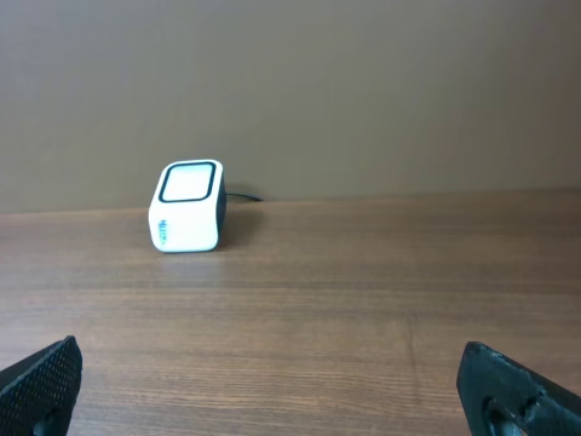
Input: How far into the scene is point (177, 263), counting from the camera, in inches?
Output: ~19.3 inches
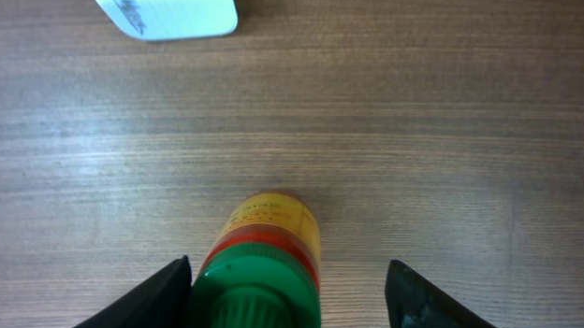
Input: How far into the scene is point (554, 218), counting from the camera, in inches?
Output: ~9.5 inches
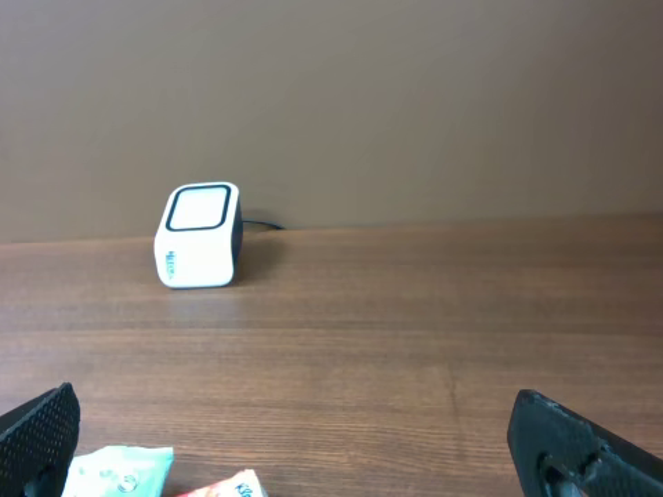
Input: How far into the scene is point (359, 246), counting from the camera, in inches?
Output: ~22.9 inches
